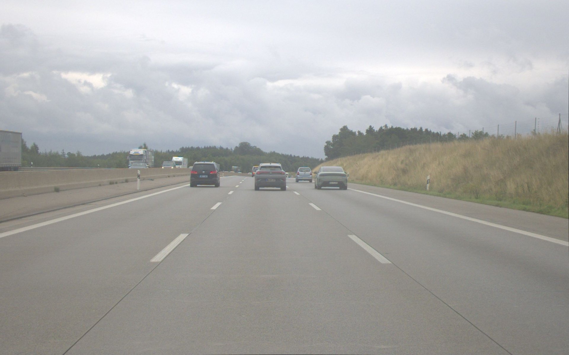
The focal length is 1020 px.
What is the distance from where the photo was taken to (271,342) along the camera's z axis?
8534 millimetres

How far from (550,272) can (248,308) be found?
221 inches

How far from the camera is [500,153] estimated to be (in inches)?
2584

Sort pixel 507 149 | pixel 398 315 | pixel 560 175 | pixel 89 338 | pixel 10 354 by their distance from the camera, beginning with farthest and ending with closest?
pixel 507 149 > pixel 560 175 > pixel 398 315 > pixel 89 338 > pixel 10 354

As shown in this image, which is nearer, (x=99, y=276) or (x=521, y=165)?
(x=99, y=276)

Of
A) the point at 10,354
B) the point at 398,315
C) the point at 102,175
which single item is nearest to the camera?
the point at 10,354

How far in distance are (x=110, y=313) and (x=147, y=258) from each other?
227 inches

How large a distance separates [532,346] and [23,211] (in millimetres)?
22428

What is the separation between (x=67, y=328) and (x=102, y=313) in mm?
1075

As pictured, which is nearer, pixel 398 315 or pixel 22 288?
pixel 398 315

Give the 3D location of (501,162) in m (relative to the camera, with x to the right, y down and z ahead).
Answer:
(13.21, -0.67, 61.40)

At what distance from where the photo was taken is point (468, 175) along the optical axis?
66.9 metres

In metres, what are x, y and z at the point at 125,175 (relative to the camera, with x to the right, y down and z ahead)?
(-9.55, 0.12, 61.86)

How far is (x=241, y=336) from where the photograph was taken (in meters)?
8.95

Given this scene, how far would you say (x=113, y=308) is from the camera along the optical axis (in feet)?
34.5

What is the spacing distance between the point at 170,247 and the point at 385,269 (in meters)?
4.90

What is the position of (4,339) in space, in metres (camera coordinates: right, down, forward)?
(-2.39, 1.41, 8.72)

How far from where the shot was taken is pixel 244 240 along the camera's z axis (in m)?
19.8

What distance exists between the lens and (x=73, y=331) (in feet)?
29.8

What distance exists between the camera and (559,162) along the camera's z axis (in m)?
50.6

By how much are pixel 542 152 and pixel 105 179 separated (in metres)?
23.7

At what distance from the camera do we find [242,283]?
12.7 m

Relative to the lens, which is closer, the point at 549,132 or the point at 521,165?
the point at 521,165
